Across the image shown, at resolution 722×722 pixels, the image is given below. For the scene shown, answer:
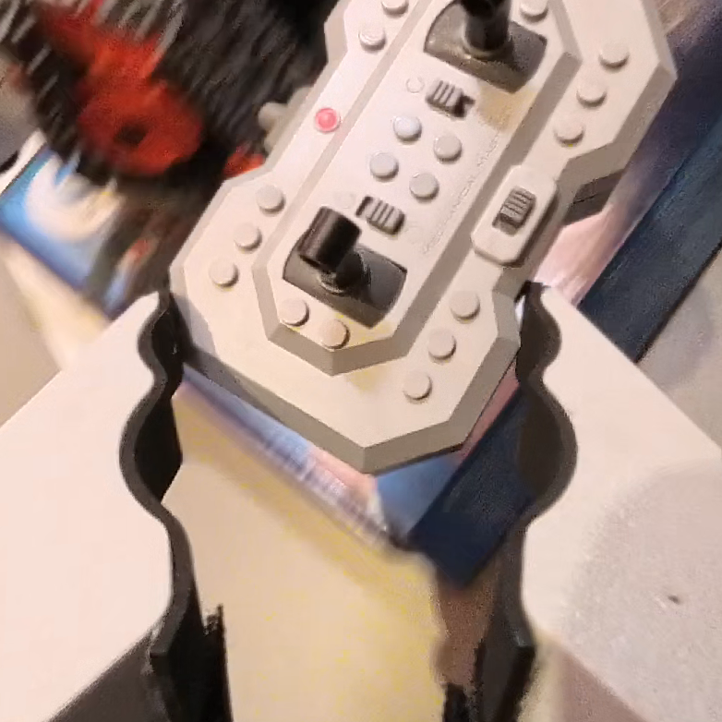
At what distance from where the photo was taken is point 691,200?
261 millimetres

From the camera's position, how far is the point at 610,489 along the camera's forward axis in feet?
0.285

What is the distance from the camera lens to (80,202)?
11.69 inches

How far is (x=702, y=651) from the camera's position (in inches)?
2.71

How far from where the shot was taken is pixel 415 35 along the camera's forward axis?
14.1 centimetres

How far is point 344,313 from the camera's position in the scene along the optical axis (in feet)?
0.421

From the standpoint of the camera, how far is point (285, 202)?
138mm
